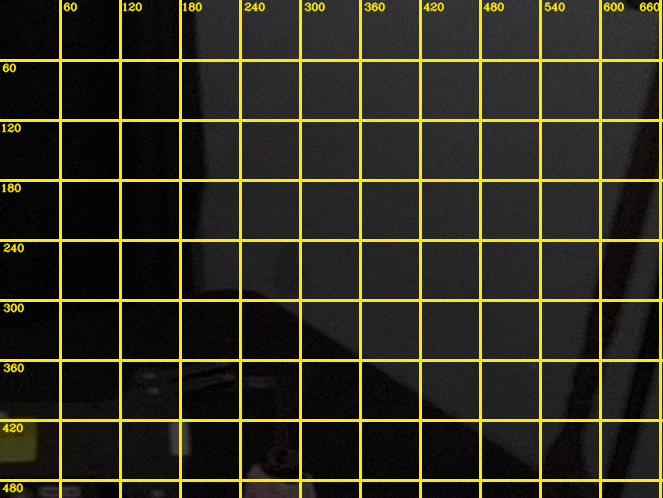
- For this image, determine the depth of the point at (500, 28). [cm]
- Approximately 56.2 cm.
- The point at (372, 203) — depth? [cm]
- Maybe 70.6 cm.
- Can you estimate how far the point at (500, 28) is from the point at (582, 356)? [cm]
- About 29.6 cm.
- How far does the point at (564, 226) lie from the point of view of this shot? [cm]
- The depth is 54.3 cm.
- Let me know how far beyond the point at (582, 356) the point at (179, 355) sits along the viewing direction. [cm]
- The point at (179, 355) sits 38.6 cm further back.
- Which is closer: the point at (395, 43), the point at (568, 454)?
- The point at (568, 454).
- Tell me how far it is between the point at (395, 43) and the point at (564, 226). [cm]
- 21.5 cm
